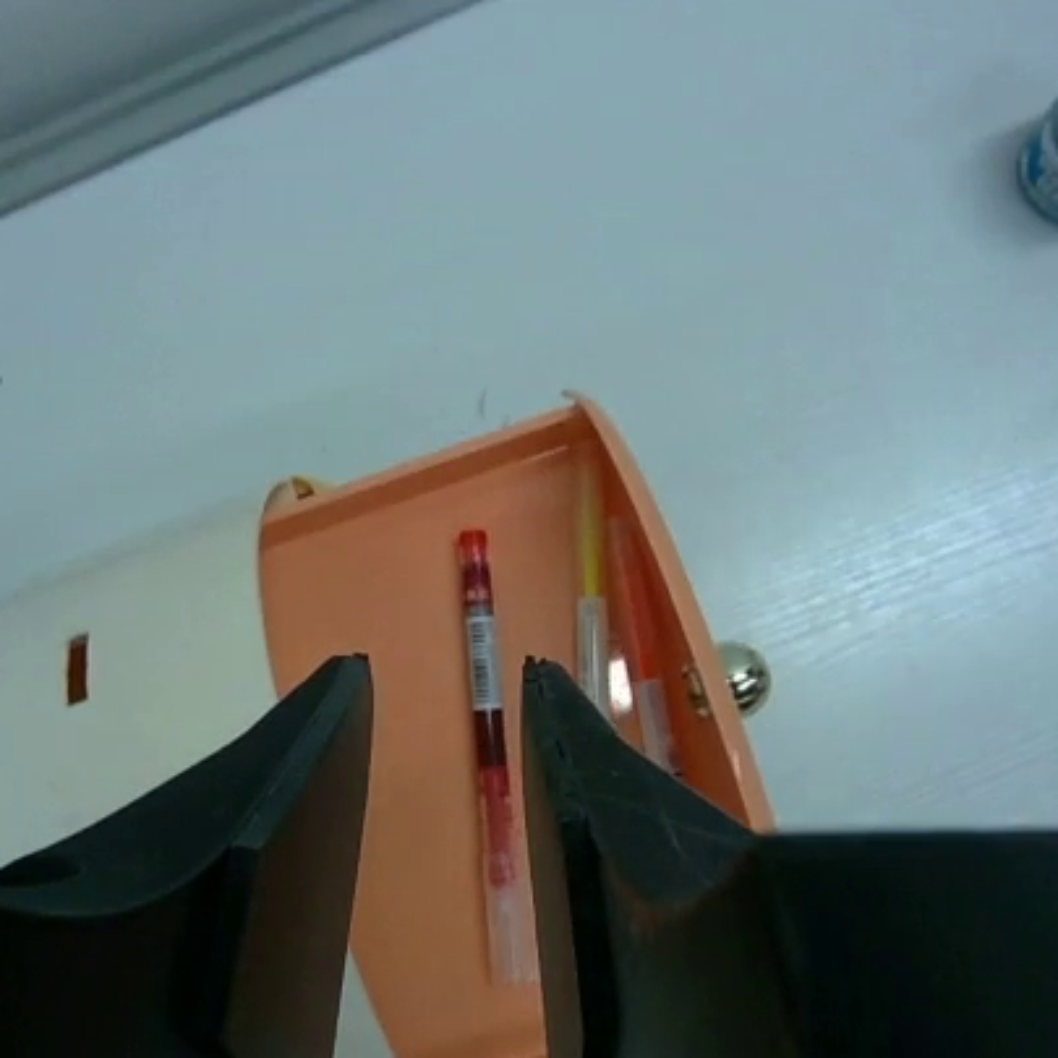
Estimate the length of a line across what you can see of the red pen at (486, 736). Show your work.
Physical span ≈ 13.9 cm
Endpoints: (463, 531), (514, 983)
Span in pixels = √((514 − 463)² + (983 − 531)²) = 455 px
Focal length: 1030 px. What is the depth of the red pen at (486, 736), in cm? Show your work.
Depth = focal length × physical span ÷ span in pixels = 1030 × 13.9 ÷ 455 = 31.5 cm
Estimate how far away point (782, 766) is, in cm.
48.1
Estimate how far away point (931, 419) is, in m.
0.496
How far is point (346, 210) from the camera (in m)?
0.552
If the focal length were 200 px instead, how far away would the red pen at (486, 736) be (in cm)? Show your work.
Depth = focal length × physical span ÷ span in pixels = 200 × 13.9 ÷ 455 = 6.1 cm
